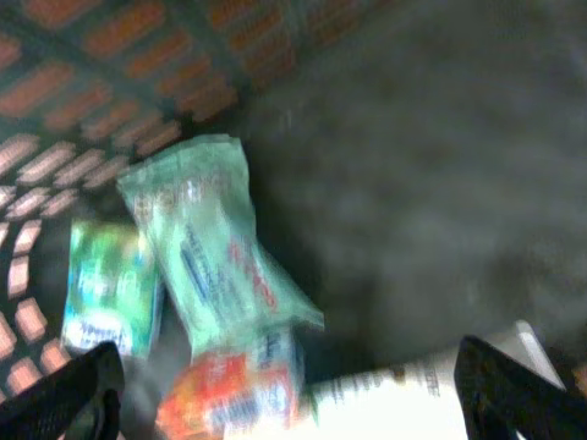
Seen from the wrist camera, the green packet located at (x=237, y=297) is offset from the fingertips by 27 millimetres left.
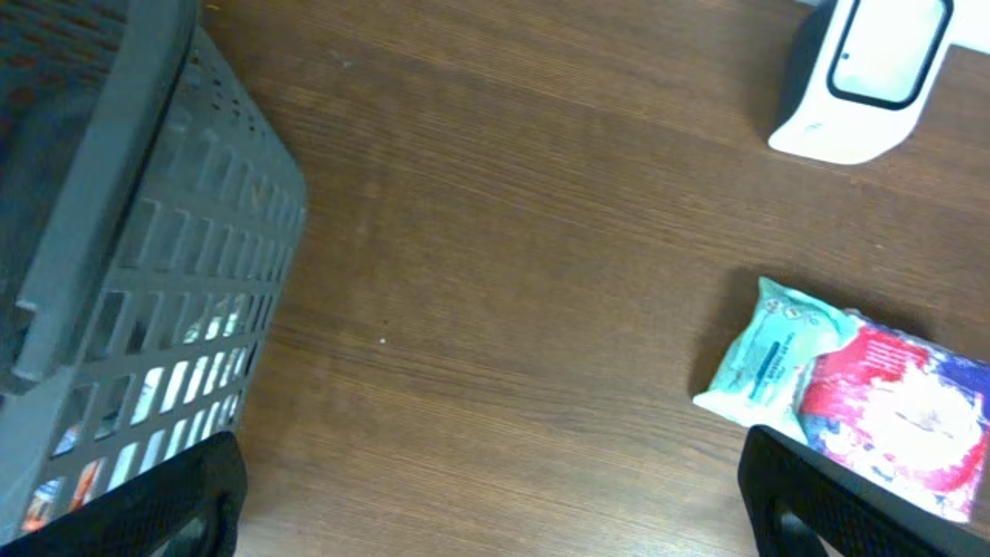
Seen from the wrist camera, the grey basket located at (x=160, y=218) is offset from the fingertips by 133 millimetres left.
